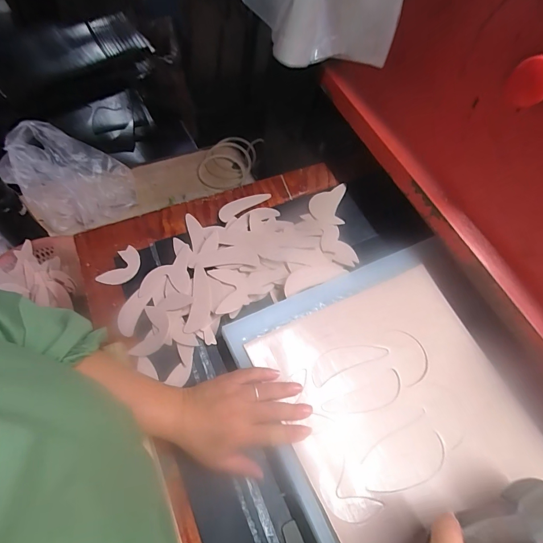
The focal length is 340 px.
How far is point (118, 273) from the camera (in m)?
0.486
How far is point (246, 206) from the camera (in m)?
0.551
